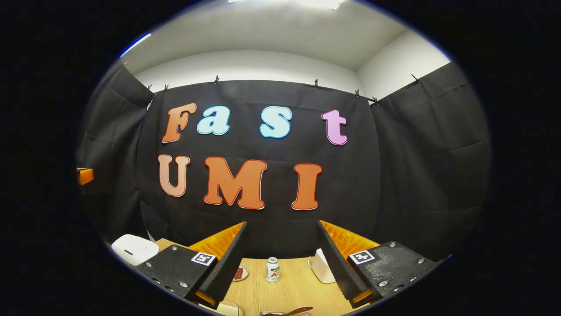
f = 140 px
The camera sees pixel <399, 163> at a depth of 0.720 meters.
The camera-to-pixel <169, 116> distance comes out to 0.785 meters.
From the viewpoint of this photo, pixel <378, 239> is 0.695 meters away.
